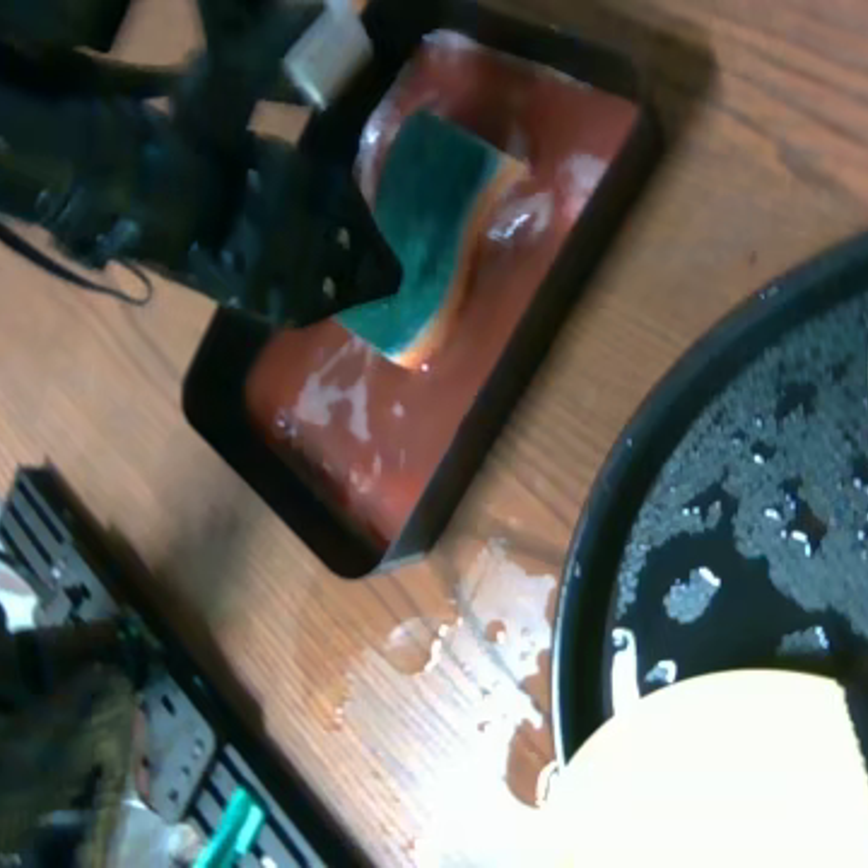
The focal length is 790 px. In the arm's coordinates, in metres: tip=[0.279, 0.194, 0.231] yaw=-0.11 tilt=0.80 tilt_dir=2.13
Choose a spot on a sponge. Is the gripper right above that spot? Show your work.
Sponge: at (447, 177)
Where the gripper would land: (813, 619)
Offset right in the image ≈ -0.150 m
Offset up in the image ≈ 0.207 m
Image right, in the arm's axes = (cos(yaw), sin(yaw)) = (cos(-0.11), sin(-0.11)) = (0.994, -0.110)
Image up, in the arm's axes = (-sin(yaw), cos(yaw)) = (0.110, 0.994)
Move = offset right · image right + offset up · image up = -0.150 · (0.994, -0.110) + 0.207 · (0.110, 0.994) = (-0.126, 0.222) m
Goal = tip + move = (0.279, 0.194) + (-0.126, 0.222) = (0.153, 0.416) m
Length of the move = √((-0.126)² + 0.222²) = 0.255 m
Lined up (within 0.02 m)? 0.255 ≥ 0.02, so no
